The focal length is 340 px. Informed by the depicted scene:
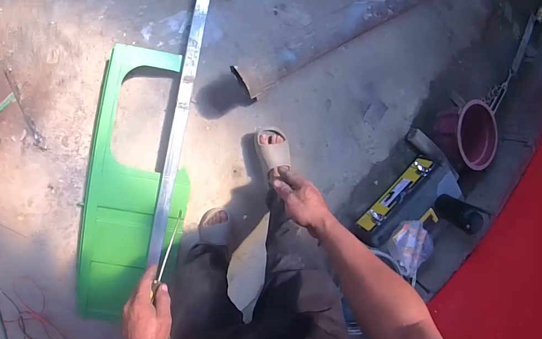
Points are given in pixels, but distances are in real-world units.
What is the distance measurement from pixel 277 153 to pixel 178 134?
35.4 centimetres

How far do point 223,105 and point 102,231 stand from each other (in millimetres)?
649

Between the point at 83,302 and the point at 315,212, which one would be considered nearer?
the point at 315,212

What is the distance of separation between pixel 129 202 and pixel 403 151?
114.9 centimetres

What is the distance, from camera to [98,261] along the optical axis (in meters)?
1.119

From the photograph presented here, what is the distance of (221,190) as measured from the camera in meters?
1.271

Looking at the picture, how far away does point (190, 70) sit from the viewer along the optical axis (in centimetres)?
112.4

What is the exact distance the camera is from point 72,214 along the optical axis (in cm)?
117.8

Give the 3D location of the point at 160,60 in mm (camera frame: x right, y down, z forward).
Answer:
(-378, -399, 1117)

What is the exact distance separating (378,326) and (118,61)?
112.4 cm

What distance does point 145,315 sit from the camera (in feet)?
1.455

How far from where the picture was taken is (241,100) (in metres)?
1.246

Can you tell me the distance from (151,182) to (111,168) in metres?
0.154

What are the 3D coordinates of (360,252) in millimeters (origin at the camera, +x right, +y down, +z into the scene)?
(136, 117, 474)

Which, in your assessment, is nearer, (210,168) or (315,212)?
(315,212)

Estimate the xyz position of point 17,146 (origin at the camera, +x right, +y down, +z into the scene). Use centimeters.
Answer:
(-102.9, -11.6, 109.8)

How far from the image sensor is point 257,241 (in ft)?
4.202

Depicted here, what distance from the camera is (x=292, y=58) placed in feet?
3.319

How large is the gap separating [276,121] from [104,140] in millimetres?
641

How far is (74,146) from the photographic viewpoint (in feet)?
3.798
